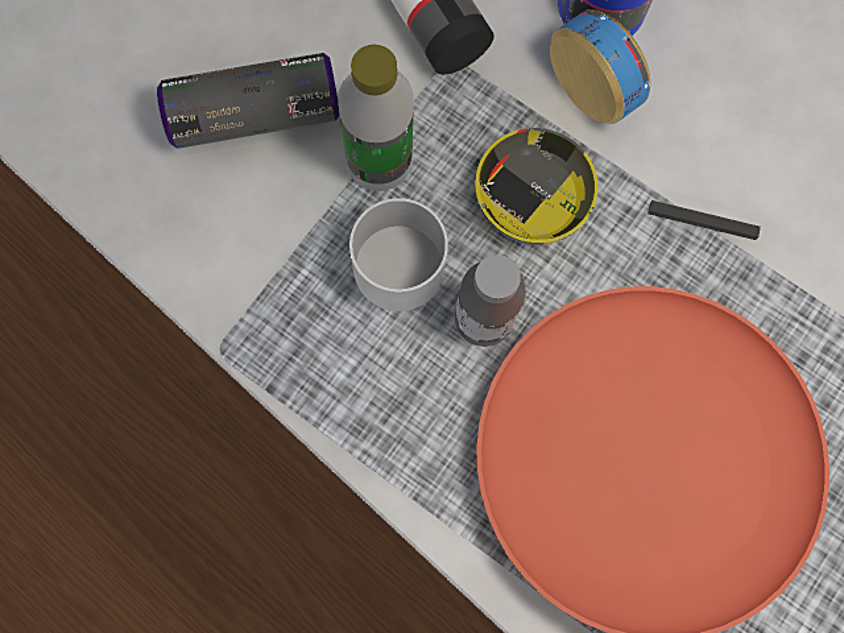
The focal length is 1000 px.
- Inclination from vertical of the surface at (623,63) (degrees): 63
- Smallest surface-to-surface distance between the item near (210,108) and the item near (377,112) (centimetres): 1.6
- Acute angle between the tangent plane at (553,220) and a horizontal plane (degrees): 1
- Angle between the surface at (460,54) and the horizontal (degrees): 90
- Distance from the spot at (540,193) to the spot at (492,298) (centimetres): 16.0
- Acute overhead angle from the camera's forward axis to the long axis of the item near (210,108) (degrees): 74
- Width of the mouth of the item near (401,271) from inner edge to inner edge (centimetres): 6.7
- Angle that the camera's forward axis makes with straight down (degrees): 14
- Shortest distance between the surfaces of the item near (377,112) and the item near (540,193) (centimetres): 5.2
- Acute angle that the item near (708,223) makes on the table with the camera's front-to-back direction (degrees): 81
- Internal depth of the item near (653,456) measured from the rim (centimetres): 2.9
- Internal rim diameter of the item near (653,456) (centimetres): 24.5
